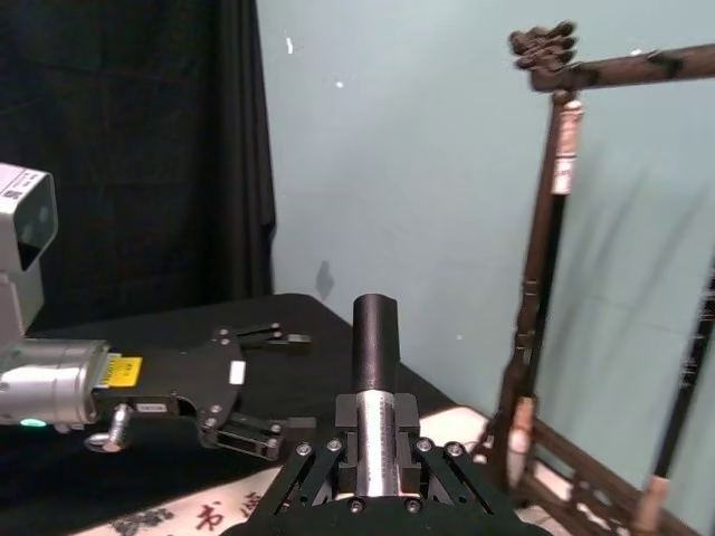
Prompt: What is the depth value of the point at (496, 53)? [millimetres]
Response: ~431 millimetres.

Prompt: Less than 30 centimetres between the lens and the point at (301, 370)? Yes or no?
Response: No.

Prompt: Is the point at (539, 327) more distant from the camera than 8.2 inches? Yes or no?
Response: Yes.

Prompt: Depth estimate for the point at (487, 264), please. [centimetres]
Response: ~47.3 centimetres.

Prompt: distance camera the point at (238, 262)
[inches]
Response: ~37.7 inches.

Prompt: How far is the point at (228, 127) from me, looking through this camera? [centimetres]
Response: ~88.2 centimetres.

